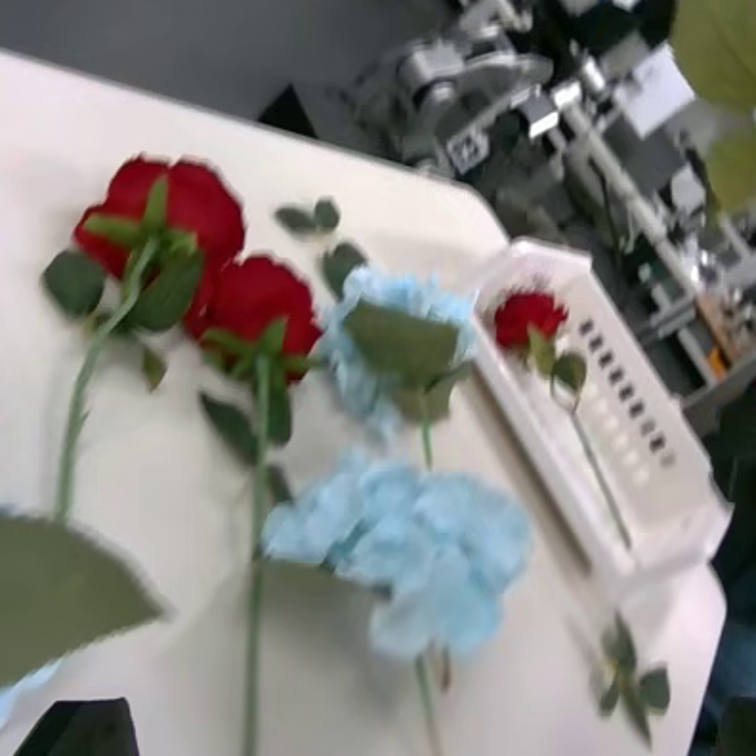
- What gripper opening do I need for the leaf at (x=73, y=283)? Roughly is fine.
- 4 centimetres
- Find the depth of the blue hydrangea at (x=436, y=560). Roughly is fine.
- 40 centimetres
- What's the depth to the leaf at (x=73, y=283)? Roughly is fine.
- 42 centimetres
